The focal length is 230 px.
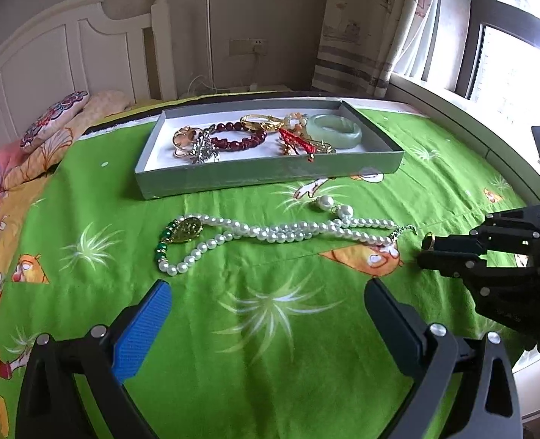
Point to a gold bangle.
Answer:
[262,121]

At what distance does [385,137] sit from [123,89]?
1.112 metres

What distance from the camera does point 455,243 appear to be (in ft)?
0.478

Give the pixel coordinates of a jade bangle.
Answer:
(334, 131)

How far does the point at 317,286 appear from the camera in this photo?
0.510ft

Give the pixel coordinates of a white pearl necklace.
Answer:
[269, 232]

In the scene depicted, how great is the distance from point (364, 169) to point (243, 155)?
13.9 cm

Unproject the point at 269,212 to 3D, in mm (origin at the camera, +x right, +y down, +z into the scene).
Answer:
(0, -6, 203)

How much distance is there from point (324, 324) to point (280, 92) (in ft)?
1.545

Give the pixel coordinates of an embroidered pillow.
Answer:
(55, 118)

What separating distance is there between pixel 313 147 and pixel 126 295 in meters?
0.224

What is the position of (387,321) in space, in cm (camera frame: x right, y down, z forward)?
(5.0, 4.3, 8.3)

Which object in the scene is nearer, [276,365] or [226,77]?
[276,365]

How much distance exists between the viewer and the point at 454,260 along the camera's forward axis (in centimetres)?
13.3

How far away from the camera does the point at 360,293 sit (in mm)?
151

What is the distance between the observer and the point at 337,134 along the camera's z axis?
271 millimetres

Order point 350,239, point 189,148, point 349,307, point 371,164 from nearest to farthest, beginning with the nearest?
1. point 349,307
2. point 350,239
3. point 371,164
4. point 189,148

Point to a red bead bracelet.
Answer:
[231,137]

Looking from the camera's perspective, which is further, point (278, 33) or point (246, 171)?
point (278, 33)

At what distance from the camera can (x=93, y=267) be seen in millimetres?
150

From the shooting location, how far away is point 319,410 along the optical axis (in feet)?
0.320

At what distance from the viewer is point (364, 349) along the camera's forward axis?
0.404ft

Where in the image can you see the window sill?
(459, 118)
